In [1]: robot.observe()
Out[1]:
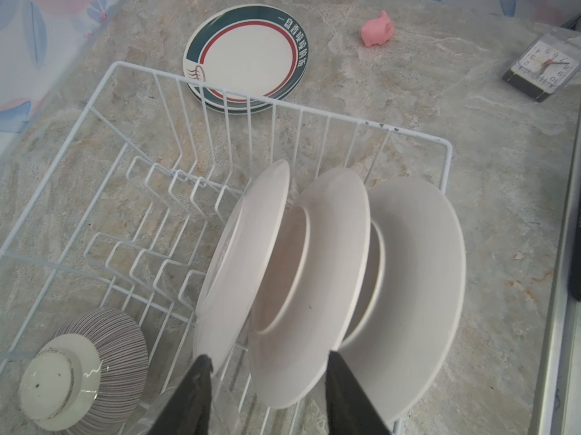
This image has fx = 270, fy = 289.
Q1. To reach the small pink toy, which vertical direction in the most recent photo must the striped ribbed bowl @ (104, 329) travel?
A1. Up.

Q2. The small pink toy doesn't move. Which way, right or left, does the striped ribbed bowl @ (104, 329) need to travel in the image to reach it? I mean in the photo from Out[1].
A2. Right.

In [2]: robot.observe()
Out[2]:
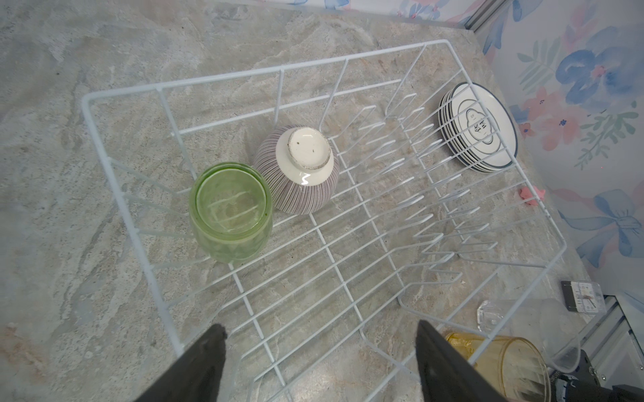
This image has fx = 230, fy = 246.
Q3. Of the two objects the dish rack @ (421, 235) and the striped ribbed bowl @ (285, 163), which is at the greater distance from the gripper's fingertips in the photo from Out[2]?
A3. The dish rack.

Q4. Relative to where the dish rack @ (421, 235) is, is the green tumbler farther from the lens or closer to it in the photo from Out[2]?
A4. Closer.

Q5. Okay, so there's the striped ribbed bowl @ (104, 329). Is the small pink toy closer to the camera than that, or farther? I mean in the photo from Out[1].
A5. Farther.

